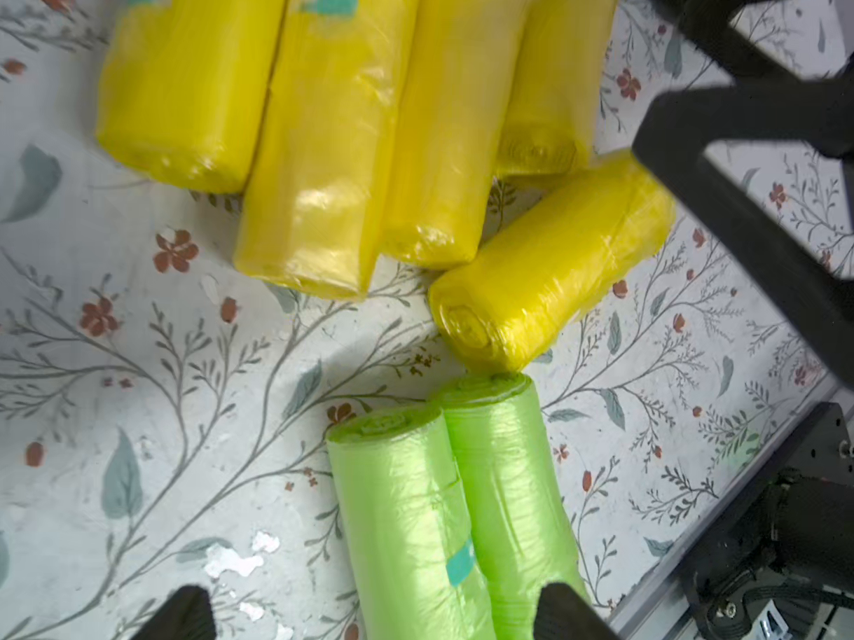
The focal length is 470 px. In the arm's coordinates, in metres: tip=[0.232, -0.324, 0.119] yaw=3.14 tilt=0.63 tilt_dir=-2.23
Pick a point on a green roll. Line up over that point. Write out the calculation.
Green roll: pixel (397, 477)
Spot straight below the gripper: (277, 475)
Gap right in the picture ≈ 0.034 m
Gap up in the picture ≈ 0.006 m
Picture right, in the arm's axes = (cos(yaw), sin(yaw)) = (cos(3.14), sin(3.14)) = (-1.000, 0.002)
Picture up, in the arm's axes = (-sin(yaw), cos(yaw)) = (-0.002, -1.000)
Move = gap right × picture right + gap up × picture up = 0.034 × (-1.000, 0.002) + 0.006 × (-0.002, -1.000) = (-0.034, -0.006) m
New position = tip + move = (0.232, -0.324) + (-0.034, -0.006) = (0.198, -0.330) m
Length of the move = √((-0.034)² + (-0.006)²) = 0.035 m
Lined up already (within 0.02 m)? 0.035 ≥ 0.02, so no
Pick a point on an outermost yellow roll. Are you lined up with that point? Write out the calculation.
Outermost yellow roll: pixel (196, 30)
Spot straight below the gripper: (277, 475)
Gap right in the picture ≈ -0.034 m
Gap up in the picture ≈ 0.145 m
Picture right, in the arm's axes = (cos(yaw), sin(yaw)) = (cos(3.14), sin(3.14)) = (-1.000, 0.002)
Picture up, in the arm's axes = (-sin(yaw), cos(yaw)) = (-0.002, -1.000)
Move = gap right × picture right + gap up × picture up = -0.034 × (-1.000, 0.002) + 0.145 × (-0.002, -1.000) = (0.034, -0.145) m
New position = tip + move = (0.232, -0.324) + (0.034, -0.145) = (0.266, -0.469) m
Length of the move = √(0.034² + (-0.145)²) = 0.149 m
Lined up (within 0.02 m)? 0.149 ≥ 0.02, so no
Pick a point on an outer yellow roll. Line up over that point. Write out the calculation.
Outer yellow roll: pixel (541, 272)
Spot straight below the gripper: (277, 475)
Gap right in the picture ≈ 0.102 m
Gap up in the picture ≈ 0.080 m
Picture right, in the arm's axes = (cos(yaw), sin(yaw)) = (cos(3.14), sin(3.14)) = (-1.000, 0.002)
Picture up, in the arm's axes = (-sin(yaw), cos(yaw)) = (-0.002, -1.000)
Move = gap right × picture right + gap up × picture up = 0.102 × (-1.000, 0.002) + 0.080 × (-0.002, -1.000) = (-0.102, -0.080) m
New position = tip + move = (0.232, -0.324) + (-0.102, -0.080) = (0.130, -0.404) m
Length of the move = √((-0.102)² + (-0.080)²) = 0.130 m
Lined up already (within 0.02 m)? 0.130 ≥ 0.02, so no
